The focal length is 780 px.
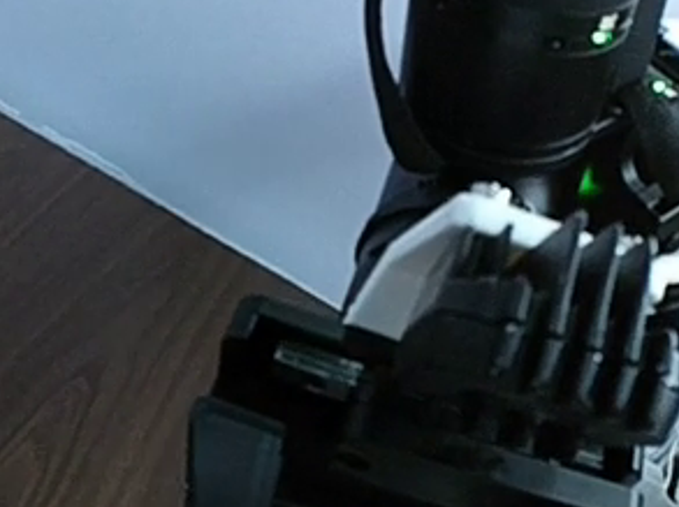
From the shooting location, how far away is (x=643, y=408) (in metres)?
0.09

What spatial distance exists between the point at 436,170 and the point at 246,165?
56.1cm

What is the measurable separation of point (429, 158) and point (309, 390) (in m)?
0.07

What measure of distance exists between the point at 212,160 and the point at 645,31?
594 mm

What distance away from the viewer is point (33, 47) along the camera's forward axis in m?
0.74

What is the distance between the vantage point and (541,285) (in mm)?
95

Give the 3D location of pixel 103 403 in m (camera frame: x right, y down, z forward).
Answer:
(-0.156, 0.100, 0.494)

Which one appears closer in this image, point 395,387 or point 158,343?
point 395,387

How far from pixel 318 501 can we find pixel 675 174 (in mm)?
140

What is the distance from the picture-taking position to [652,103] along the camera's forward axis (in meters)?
0.22

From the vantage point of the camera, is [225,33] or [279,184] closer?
[225,33]

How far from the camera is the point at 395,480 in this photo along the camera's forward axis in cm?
16.4

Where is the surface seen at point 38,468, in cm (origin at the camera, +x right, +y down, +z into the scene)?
(-17.7, 12.7, 42.3)

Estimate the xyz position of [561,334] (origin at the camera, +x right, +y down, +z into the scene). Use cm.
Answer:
(2.7, 1.0, 9.0)

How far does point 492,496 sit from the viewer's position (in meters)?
0.16

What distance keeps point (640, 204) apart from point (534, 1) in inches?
3.41

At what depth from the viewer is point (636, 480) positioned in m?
0.16

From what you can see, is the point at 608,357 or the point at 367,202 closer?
the point at 608,357

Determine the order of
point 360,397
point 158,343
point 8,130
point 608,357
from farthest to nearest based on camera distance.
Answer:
point 8,130 > point 158,343 > point 360,397 > point 608,357

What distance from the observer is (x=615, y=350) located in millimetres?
90

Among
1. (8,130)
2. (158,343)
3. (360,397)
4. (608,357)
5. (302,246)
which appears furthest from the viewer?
(302,246)

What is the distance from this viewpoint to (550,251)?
98mm
